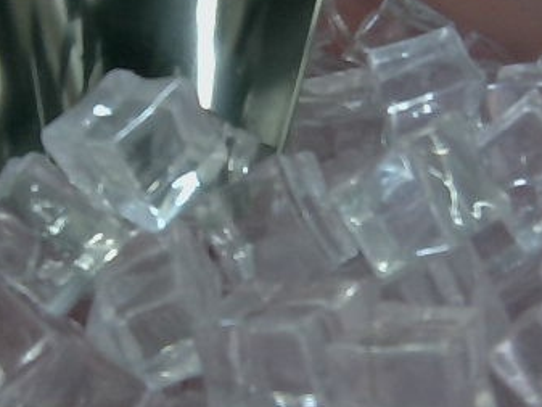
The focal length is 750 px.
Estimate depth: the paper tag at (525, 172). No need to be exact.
Not visible.
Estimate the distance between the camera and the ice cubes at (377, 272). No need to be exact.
15cm.
